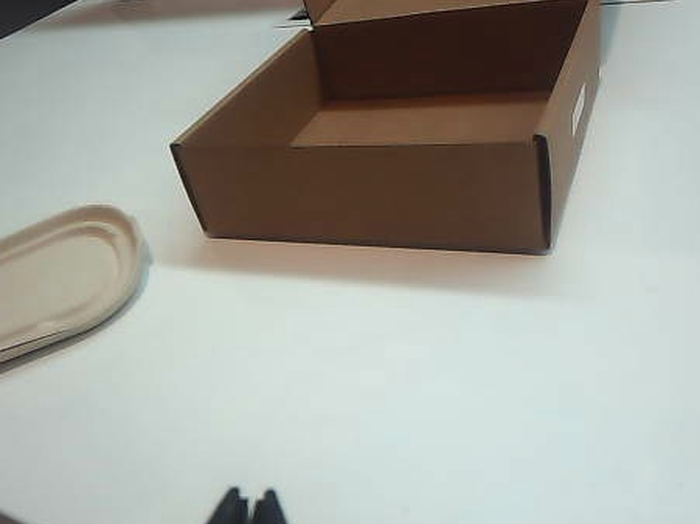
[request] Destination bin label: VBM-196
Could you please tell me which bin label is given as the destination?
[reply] VBM-196
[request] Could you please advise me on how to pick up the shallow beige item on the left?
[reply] Grip it gently by its raised rim.
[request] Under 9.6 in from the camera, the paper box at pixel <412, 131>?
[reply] No
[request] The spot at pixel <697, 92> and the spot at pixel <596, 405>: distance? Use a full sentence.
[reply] The 3D distance between the spot at pixel <697, 92> and the spot at pixel <596, 405> comes to 10.5 in.
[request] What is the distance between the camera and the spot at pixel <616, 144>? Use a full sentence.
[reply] The camera is separated from the spot at pixel <616, 144> by 16.4 in.
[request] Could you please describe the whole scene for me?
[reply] An open brown cardboard box sits on a white surface, and it looks empty from this angle. To the left is part of a shallow beige tray-like item with rounded ends. The dark tips of a gripper are visible at the bottom edge.
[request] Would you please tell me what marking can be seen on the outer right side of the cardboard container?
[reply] A small white label
